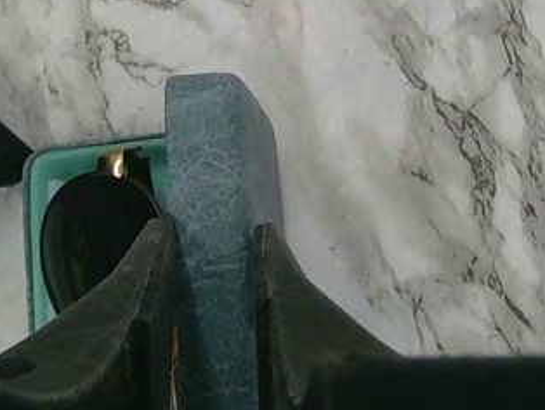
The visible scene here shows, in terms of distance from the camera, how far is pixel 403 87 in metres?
0.229

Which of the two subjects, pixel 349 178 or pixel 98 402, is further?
pixel 349 178

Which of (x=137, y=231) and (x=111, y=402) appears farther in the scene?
(x=137, y=231)

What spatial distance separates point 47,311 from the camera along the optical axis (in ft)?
0.700

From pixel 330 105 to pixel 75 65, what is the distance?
0.300ft

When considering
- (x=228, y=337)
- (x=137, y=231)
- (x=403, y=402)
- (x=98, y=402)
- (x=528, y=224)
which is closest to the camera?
(x=403, y=402)

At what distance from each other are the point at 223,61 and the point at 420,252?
93mm

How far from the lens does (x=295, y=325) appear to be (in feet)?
0.292

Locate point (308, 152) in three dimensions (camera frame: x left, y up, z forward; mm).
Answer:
(-12, 18, 230)

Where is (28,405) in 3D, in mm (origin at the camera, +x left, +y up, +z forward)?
(15, -12, 43)

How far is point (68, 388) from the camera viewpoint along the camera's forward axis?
0.063 m

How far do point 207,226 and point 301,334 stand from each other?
0.068 meters

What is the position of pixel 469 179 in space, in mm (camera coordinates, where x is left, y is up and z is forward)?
(-65, 9, 226)

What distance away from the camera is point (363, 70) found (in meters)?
0.230

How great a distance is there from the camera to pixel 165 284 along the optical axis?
10.7 centimetres

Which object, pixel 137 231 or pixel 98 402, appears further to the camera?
pixel 137 231

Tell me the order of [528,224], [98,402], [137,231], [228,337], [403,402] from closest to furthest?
1. [403,402]
2. [98,402]
3. [228,337]
4. [137,231]
5. [528,224]

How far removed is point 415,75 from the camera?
0.229 meters

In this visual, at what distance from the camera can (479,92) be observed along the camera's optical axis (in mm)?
227

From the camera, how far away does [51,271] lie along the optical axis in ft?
0.667

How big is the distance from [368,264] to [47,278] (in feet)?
0.332

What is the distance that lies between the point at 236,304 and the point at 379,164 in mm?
97

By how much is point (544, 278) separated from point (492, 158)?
0.042 m
